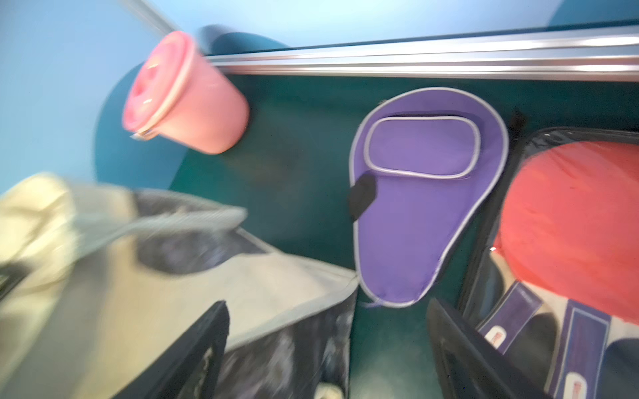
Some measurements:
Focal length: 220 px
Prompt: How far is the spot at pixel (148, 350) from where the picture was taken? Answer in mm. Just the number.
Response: 152

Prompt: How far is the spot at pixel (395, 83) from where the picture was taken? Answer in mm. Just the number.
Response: 386

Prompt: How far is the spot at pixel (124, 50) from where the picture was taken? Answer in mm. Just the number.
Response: 552

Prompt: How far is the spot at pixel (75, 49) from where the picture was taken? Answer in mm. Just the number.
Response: 496

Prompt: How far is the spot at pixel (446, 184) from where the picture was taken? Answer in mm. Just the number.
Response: 286

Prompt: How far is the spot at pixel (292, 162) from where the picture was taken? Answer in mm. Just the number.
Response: 446

